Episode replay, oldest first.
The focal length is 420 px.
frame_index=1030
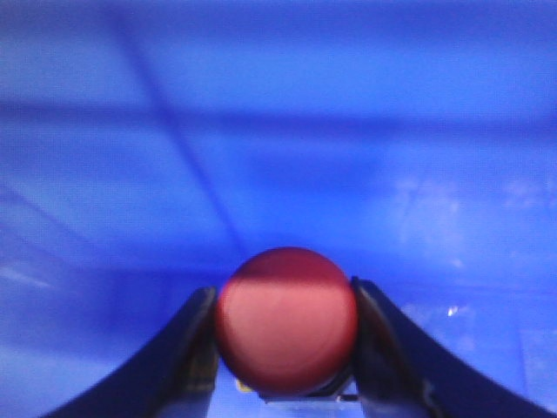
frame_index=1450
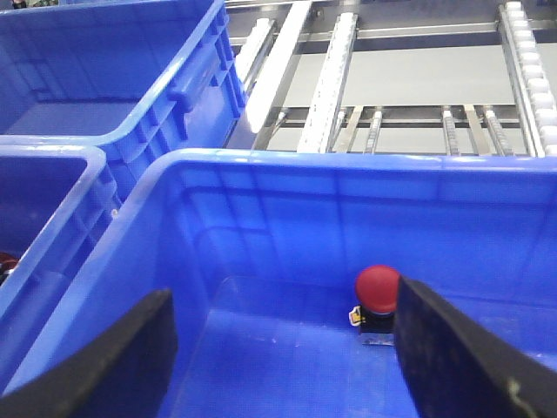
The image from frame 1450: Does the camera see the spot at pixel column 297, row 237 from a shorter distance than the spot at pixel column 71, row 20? yes
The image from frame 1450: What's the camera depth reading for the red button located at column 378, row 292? 12.2 inches
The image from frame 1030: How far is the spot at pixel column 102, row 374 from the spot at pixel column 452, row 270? 5.5 inches
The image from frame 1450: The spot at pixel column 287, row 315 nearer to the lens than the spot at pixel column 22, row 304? no
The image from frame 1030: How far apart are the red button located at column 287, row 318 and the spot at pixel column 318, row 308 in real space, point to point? 0.3 inches
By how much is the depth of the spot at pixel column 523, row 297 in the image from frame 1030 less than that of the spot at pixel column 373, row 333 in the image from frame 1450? 6.8 inches
